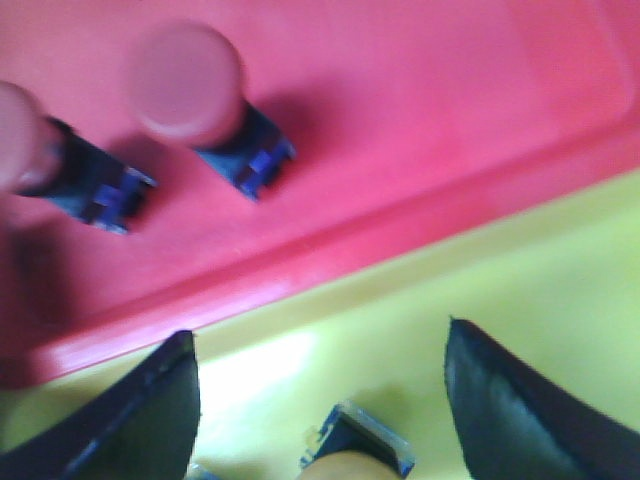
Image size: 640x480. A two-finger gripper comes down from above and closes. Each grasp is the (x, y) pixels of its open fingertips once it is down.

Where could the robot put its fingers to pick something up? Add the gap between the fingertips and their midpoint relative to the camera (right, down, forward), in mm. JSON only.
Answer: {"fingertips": [[153, 172], [276, 59]], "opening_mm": 60, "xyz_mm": [-37, -40, 178]}

